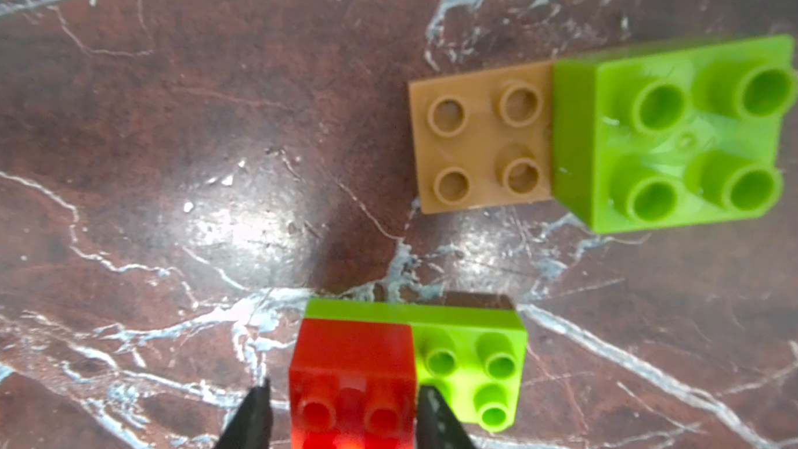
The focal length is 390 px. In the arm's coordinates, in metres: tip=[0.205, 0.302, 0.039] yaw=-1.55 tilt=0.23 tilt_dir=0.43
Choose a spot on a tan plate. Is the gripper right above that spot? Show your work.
Tan plate: at (480, 143)
Where the gripper would land: (343, 403)
Gap right in the image ≈ 0.031 m
Gap up in the image ≈ 0.058 m
Image right, in the arm's axes = (cos(yaw), sin(yaw)) = (cos(-1.55), sin(-1.55)) = (0.021, -1.000)
Image up, in the arm's axes = (-sin(yaw), cos(yaw)) = (1.000, 0.021)
Move = gap right × image right + gap up × image up = 0.031 × (0.021, -1.000) + 0.058 × (1.000, 0.021) = (0.059, -0.030) m
Target = tip + move = (0.205, 0.302) + (0.059, -0.030) = (0.264, 0.272) m
Distance to move = √(0.059² + (-0.030)²) = 0.066 m
Lined up (within 0.02 m)? 0.066 ≥ 0.02, so no
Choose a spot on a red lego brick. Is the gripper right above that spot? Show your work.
Red lego brick: at (351, 359)
Where the gripper would land: (343, 403)
Gap right in the image ≈ 0.001 m
Gap up in the image ≈ 0.008 m
Image right, in the arm's axes = (cos(yaw), sin(yaw)) = (cos(-1.55), sin(-1.55)) = (0.021, -1.000)
Image up, in the arm's axes = (-sin(yaw), cos(yaw)) = (1.000, 0.021)
Move = gap right × image right + gap up × image up = 0.001 × (0.021, -1.000) + 0.008 × (1.000, 0.021) = (0.008, -0.001) m
Target = tip + move = (0.205, 0.302) + (0.008, -0.001) = (0.213, 0.301) m
Distance to move = √(0.008² + (-0.001)²) = 0.008 m
Lined up (within 0.02 m)? 0.008 < 0.02, so yes
